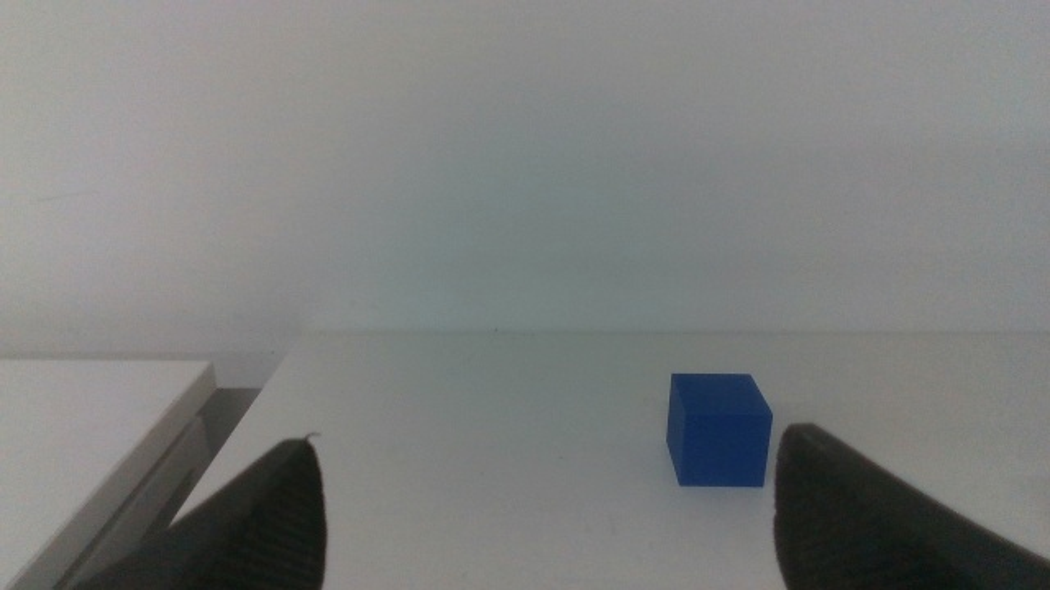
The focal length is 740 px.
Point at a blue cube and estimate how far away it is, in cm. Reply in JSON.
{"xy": [721, 430], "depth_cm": 43.5}
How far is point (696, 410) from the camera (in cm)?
43.7
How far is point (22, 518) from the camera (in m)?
0.42
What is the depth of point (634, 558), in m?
0.40
